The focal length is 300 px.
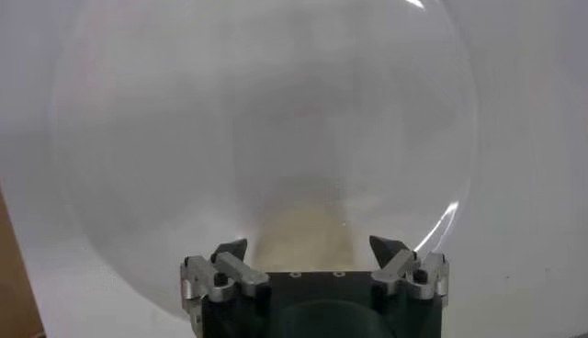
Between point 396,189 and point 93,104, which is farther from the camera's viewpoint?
point 396,189

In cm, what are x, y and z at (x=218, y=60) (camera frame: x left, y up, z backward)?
(5.9, 8.6, -22.7)

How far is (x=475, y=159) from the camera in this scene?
0.862 feet

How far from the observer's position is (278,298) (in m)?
0.145

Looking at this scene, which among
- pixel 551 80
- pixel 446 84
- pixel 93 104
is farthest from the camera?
pixel 551 80

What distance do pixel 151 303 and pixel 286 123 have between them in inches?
7.17

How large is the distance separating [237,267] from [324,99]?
5.81 inches

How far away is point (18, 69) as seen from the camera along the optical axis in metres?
0.218

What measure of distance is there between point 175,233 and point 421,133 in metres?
0.217

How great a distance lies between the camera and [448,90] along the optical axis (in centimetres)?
24.7

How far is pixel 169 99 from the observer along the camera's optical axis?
22.4cm

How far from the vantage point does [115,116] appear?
21.5cm

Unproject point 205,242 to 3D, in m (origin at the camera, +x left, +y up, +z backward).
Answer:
(0.074, -0.054, -0.245)

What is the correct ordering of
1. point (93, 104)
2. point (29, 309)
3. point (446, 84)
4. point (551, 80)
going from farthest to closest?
point (29, 309) → point (551, 80) → point (446, 84) → point (93, 104)

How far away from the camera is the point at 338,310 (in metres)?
0.132

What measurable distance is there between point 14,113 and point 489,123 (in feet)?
1.258

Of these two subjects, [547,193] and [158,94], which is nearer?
[158,94]

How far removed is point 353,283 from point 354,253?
0.350ft

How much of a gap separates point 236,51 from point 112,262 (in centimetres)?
18.7

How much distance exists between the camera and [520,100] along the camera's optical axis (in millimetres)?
272

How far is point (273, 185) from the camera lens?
0.809ft

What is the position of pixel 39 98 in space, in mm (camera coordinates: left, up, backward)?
(189, 56, -221)

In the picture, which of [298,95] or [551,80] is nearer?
[298,95]
